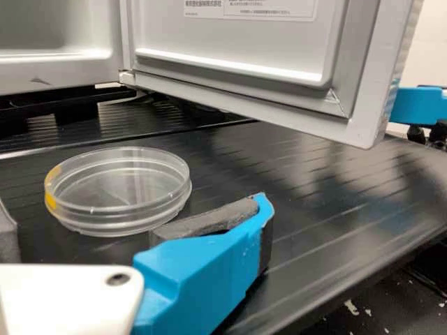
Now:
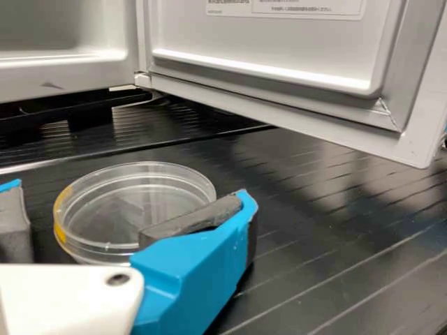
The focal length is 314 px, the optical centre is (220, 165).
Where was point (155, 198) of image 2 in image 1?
[138, 180]
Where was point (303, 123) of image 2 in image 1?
[269, 113]
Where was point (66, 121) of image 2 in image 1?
[53, 116]
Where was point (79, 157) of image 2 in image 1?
[66, 146]
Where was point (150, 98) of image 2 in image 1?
[134, 95]
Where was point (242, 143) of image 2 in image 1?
[220, 135]
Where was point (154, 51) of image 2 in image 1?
[137, 50]
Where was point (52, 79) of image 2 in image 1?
[41, 75]
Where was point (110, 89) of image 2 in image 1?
[96, 86]
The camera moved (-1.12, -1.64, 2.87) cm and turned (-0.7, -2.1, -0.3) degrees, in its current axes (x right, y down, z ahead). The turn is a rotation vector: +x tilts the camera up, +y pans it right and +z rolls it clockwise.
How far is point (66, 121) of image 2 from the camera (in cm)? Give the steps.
In image 1: (53, 116)
Lens distortion: small
Without the rotation = (53, 116) rotated by (0.7, 2.1, 0.3) degrees = (67, 112)
Parallax in y = 112 - 121 = -9 px, too small to triangulate
Depth by eye ≈ 38.3 cm
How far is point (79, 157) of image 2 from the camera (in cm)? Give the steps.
In image 1: (66, 146)
Lens distortion: small
Without the rotation = (66, 146) rotated by (0.7, 2.1, 0.3) degrees = (80, 142)
Parallax in y = 142 - 157 = -15 px
Pixels from centre = 142 - 165 = -23 px
Depth = (focal length * move down - pixels from centre * move ahead) / parallax = (314 * (-1.64) - (-23) * 2.87) / (-15) = (-514.96 - (-66.01)) / (-15) = -448.95 / (-15) = 29.9 cm
